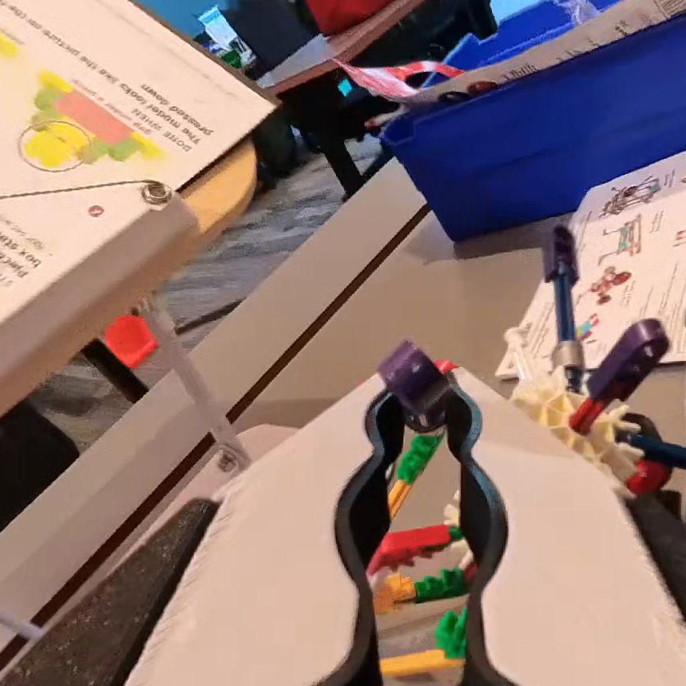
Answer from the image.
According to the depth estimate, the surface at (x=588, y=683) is 6.0 cm from the camera.
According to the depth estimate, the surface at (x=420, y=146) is 50.1 cm from the camera.
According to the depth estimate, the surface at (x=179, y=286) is 420.4 cm from the camera.
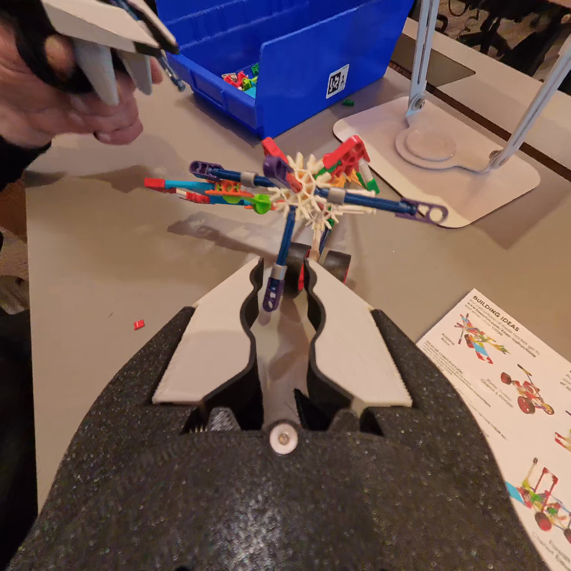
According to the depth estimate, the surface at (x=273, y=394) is 18.4 cm from the camera.
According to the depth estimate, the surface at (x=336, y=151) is 15.4 cm from the camera.
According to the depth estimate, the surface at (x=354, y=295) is 10.2 cm from the camera.
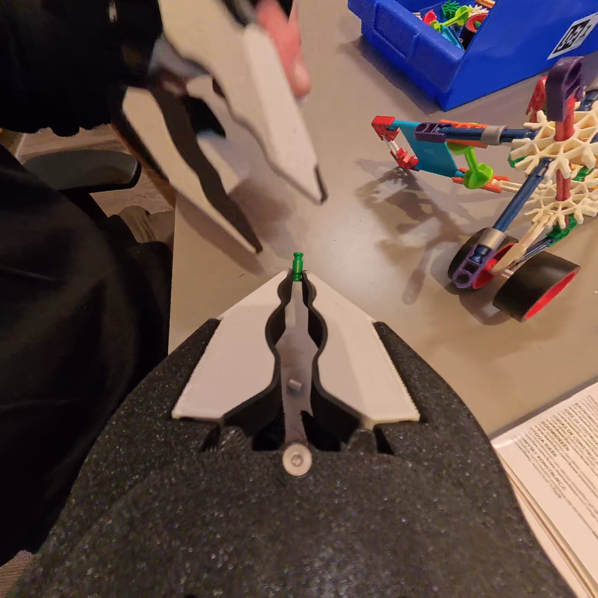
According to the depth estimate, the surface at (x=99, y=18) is 11.1 cm from the camera.
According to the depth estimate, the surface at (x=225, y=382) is 7.2 cm from the camera.
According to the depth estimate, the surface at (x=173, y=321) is 20.9 cm from the camera.
